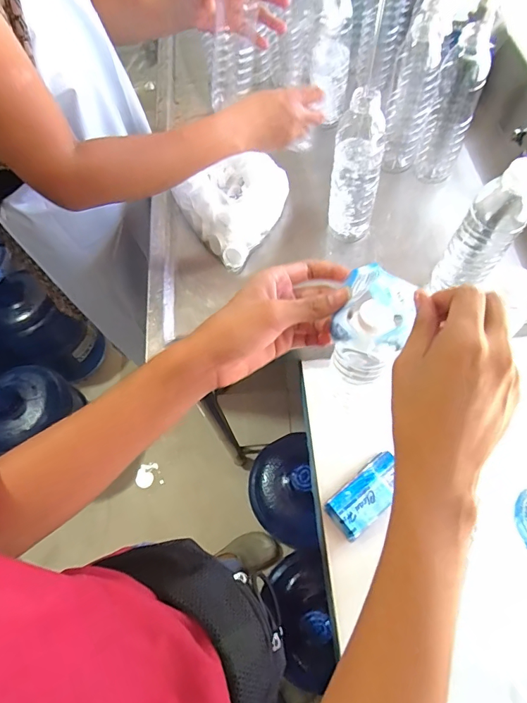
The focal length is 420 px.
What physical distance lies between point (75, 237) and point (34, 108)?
0.259 meters

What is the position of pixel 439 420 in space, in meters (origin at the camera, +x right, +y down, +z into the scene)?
(0.104, 0.041, 0.246)

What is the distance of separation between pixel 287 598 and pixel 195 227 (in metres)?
0.747

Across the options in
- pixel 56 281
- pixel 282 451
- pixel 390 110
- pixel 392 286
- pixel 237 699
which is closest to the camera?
pixel 392 286

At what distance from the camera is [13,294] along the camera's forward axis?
120.4 cm

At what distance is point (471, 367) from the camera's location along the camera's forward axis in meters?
0.239

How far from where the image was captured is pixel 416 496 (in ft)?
0.801

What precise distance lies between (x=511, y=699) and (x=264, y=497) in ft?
1.953

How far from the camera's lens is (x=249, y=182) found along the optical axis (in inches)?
25.08

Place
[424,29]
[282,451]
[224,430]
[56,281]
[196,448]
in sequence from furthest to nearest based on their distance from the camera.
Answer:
1. [196,448]
2. [224,430]
3. [282,451]
4. [56,281]
5. [424,29]

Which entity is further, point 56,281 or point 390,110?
point 56,281

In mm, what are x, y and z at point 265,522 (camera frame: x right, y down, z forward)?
(6, 393, 958)

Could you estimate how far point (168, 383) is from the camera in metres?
0.326

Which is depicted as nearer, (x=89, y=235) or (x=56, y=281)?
(x=89, y=235)

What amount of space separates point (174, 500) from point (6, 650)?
1140mm

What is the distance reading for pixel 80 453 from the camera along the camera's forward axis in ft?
1.086

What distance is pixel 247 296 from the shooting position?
1.079 feet

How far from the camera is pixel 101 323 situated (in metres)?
0.898

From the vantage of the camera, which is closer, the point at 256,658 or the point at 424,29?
the point at 256,658

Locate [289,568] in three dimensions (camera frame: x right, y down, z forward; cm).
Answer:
(5.7, 46.6, 89.7)

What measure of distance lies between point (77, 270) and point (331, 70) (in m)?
0.550

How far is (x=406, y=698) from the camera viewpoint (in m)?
0.215

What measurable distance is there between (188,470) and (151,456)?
0.414ft
